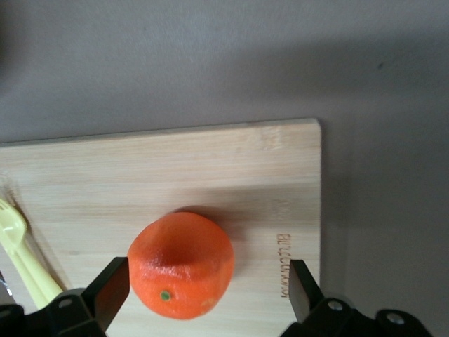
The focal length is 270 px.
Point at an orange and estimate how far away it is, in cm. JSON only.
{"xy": [182, 265], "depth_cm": 16.9}
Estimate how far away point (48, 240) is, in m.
0.255
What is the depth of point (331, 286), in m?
0.238
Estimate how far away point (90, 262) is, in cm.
25.7
